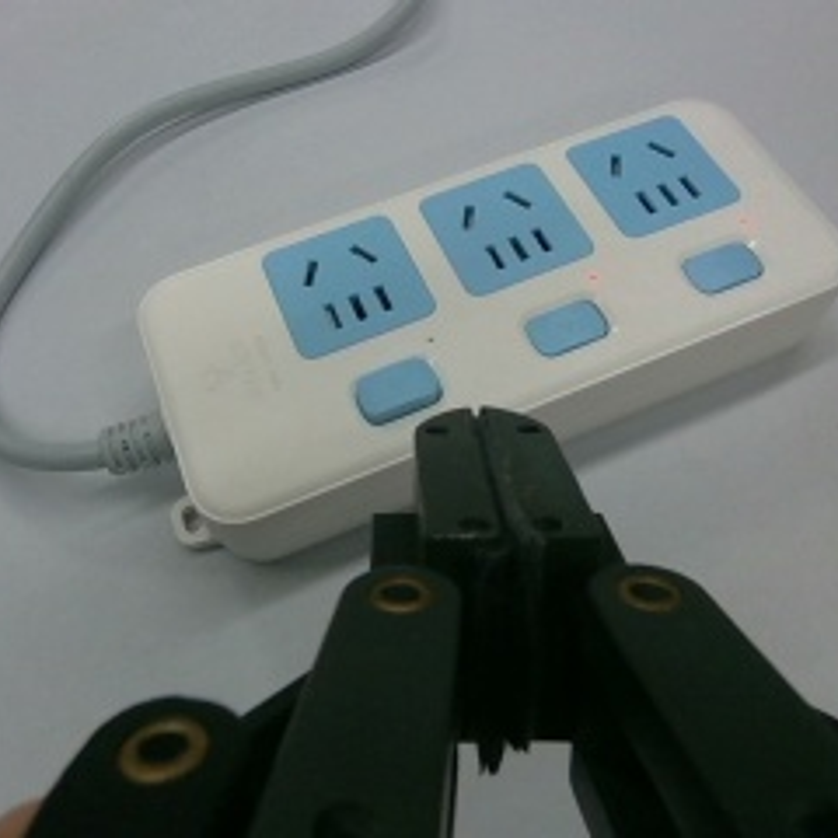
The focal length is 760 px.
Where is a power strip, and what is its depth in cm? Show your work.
Location: (612, 267)
Endpoints: (171, 436), (807, 202)
Span in the image = √((807 − 171)² + (436 − 202)²) = 678 px
Real span ≈ 16.4 cm
Distance from the camera = focal length × real span / span in the image = 760 × 16.4 / 678 = 18.4 cm
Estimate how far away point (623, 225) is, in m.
0.19
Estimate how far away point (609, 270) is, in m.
0.18
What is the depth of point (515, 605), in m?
0.08
